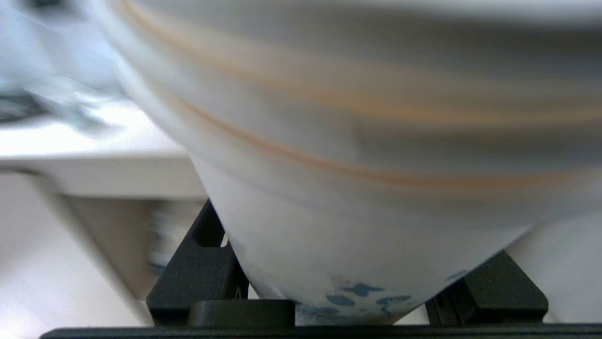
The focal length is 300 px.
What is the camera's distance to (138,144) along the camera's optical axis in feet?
1.847

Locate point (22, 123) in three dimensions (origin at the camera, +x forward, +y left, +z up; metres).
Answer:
(0.762, 0.697, 0.115)

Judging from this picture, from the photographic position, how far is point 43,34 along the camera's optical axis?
2.493 feet

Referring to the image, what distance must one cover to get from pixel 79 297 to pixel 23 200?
369mm

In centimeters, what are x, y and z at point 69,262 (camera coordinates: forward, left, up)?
(76.7, 58.4, -23.4)

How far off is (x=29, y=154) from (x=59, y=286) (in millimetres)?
470

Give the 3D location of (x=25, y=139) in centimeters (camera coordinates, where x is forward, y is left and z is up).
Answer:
(67.0, 60.6, 6.6)

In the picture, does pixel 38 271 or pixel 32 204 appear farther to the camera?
pixel 38 271

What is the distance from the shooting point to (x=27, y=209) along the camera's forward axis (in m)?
0.670

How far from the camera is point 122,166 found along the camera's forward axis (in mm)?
554

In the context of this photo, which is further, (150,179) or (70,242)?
(70,242)

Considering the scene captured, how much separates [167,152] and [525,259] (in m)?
0.729

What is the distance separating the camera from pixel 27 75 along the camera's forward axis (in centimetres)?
80.0

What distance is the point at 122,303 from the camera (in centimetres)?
84.1

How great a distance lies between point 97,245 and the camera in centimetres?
74.7

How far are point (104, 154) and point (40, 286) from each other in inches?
24.81

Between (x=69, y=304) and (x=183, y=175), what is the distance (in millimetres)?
726

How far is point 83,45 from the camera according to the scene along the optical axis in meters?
0.767

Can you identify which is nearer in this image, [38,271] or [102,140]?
[102,140]

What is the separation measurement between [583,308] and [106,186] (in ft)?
3.267

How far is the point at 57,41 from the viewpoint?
0.773 meters
